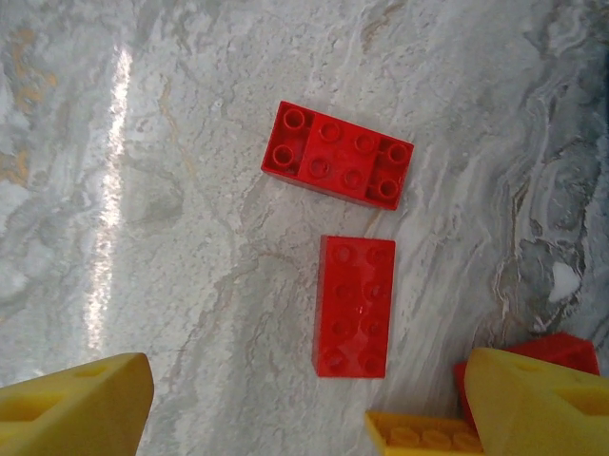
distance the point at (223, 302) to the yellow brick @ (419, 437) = 0.113 m.
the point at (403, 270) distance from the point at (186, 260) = 0.107 m.
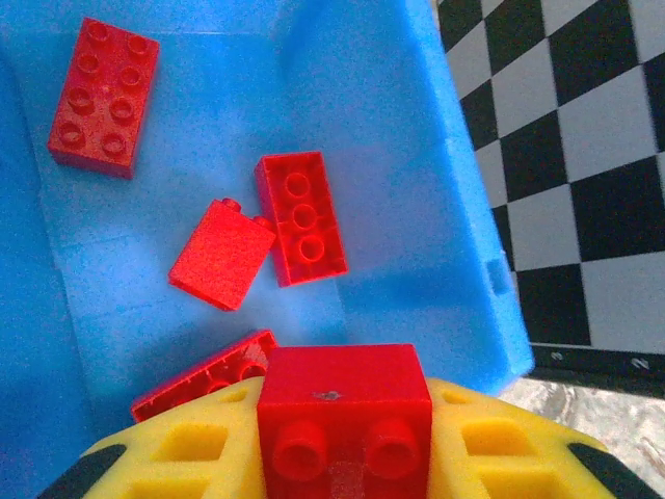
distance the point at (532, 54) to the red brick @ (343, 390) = 0.224 m.
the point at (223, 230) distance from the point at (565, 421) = 0.268 m.
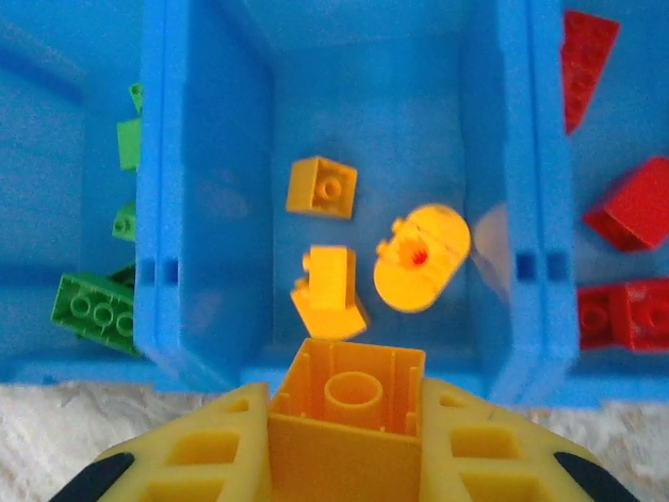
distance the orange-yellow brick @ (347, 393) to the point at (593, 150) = 0.240 m.
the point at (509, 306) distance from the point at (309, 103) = 0.196 m.
